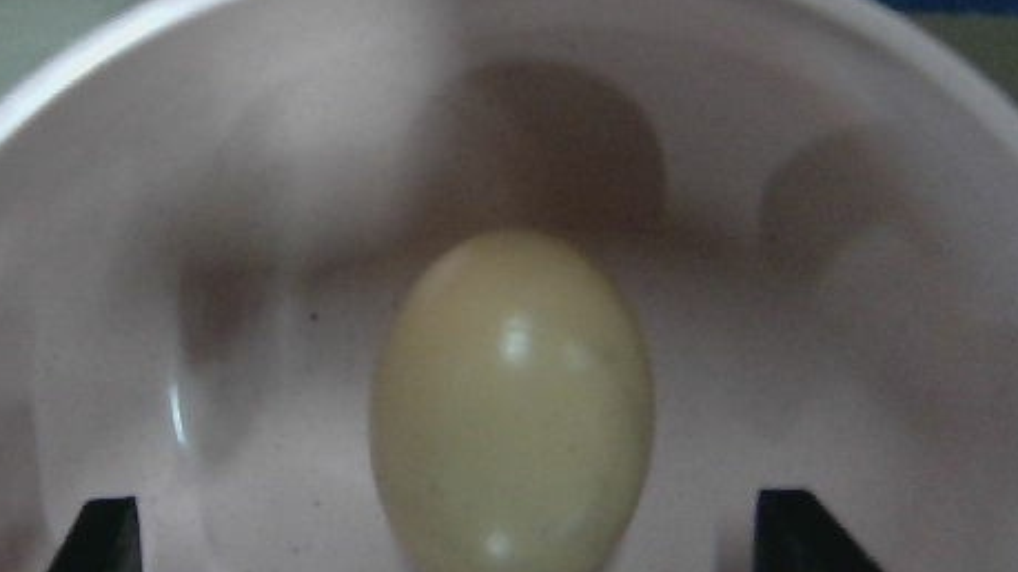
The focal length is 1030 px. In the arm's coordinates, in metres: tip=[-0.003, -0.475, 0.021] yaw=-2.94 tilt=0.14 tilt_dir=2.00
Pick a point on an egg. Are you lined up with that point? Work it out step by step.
Egg: pixel (511, 417)
Going straight down, the gripper lands at: (440, 522)
Error right in the image: about 0.008 m
Error up in the image: about 0.024 m
Image right, in the arm's axes = (cos(yaw), sin(yaw)) = (cos(-2.94), sin(-2.94)) = (-0.980, -0.200)
Image up, in the arm's axes = (-sin(yaw), cos(yaw)) = (0.200, -0.980)
Move = error right * image right + error up * image up = 0.008 * (-0.980, -0.200) + 0.024 * (0.200, -0.980) = (-0.003, -0.025) m
Target = tip + move = (-0.003, -0.475) + (-0.003, -0.025) = (-0.006, -0.500) m
Distance to move = sqrt((-0.003)^2 + (-0.025)^2) = 0.025 m
Lined up (within 0.02 m)? 0.025 >= 0.02, so no
